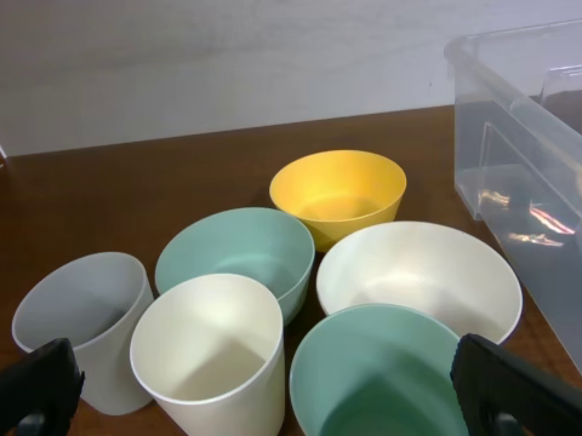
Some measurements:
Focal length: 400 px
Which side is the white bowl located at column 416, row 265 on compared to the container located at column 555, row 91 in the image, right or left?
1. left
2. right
1

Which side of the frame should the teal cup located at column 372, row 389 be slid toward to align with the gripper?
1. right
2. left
2

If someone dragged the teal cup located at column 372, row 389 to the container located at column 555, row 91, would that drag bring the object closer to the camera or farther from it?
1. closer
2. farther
2

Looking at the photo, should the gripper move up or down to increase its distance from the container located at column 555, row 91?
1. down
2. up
1

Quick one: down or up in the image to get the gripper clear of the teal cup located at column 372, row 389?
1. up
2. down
1

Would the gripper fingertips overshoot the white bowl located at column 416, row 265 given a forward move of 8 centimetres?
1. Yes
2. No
2

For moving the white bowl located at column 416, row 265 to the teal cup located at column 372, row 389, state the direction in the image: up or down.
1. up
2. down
2

